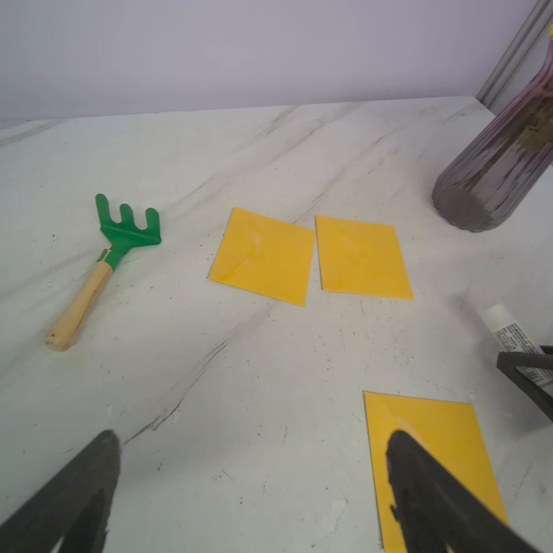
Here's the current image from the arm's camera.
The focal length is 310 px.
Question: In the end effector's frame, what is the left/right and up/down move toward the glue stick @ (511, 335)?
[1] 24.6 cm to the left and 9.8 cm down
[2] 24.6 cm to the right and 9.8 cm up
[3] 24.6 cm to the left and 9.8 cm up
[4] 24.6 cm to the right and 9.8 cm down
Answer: [4] 24.6 cm to the right and 9.8 cm down

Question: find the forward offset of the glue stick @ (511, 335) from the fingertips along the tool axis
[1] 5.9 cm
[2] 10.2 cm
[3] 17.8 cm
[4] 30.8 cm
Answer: [3] 17.8 cm

